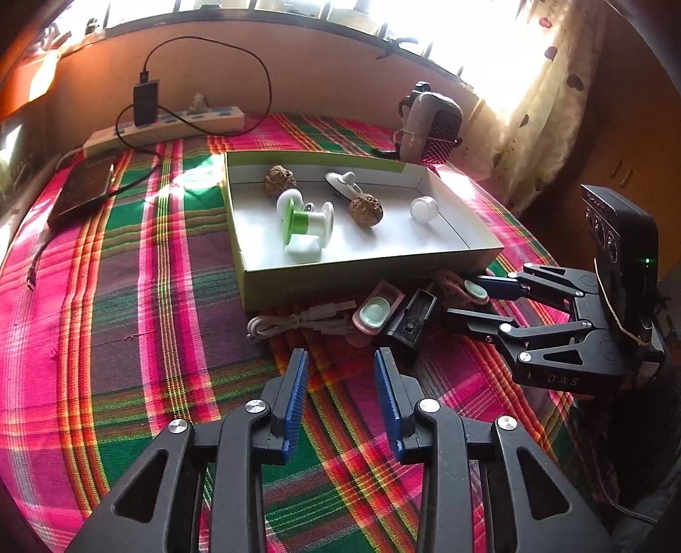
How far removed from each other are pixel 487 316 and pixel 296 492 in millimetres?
151

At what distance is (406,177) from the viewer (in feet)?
0.97

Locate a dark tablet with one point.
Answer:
(83,186)

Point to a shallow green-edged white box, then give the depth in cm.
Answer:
[366, 272], 15.6 cm

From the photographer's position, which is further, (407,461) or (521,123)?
(521,123)

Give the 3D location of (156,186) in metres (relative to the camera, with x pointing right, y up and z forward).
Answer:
(-0.180, 0.101, 0.196)

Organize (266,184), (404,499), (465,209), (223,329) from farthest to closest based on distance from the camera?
(465,209) > (266,184) > (223,329) > (404,499)

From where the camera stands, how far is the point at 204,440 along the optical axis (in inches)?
2.54

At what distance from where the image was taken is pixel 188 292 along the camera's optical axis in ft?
0.46

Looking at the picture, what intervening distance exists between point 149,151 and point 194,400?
0.32 metres

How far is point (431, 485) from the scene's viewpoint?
0.05m

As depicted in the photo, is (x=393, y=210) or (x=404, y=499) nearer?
(x=404, y=499)

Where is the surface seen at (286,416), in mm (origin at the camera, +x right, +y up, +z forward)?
(-17, -40, 74)

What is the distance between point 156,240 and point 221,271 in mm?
64

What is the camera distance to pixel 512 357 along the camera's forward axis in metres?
0.12

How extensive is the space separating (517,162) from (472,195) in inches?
17.98

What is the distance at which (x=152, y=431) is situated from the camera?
0.290ft

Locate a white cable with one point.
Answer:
(298,321)

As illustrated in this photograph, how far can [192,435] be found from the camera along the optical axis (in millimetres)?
63

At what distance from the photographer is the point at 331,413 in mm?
123
